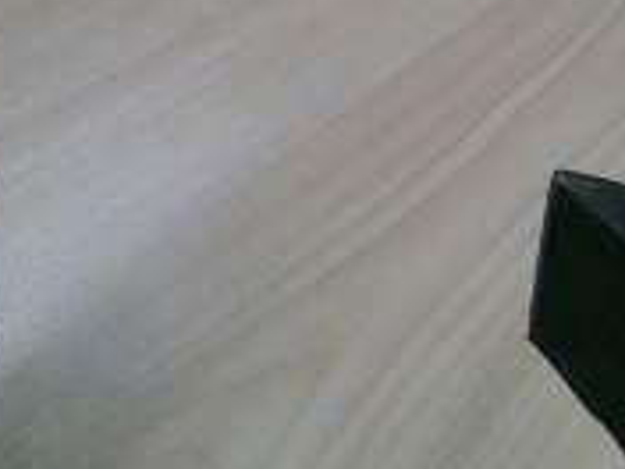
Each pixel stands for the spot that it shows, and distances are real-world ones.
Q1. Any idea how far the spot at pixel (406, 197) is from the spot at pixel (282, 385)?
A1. Just about 5.5 centimeters.

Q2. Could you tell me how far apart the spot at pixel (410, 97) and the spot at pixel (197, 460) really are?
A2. I get 10.2 centimeters.

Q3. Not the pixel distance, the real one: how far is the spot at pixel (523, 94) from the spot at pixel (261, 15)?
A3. Around 7.1 centimeters, point to point.

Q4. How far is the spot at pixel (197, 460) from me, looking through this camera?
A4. 13.7 centimeters.

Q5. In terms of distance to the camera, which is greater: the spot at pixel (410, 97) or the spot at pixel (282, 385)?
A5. Probably the spot at pixel (410, 97).

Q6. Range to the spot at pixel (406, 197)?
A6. Estimated at 17.9 centimeters.

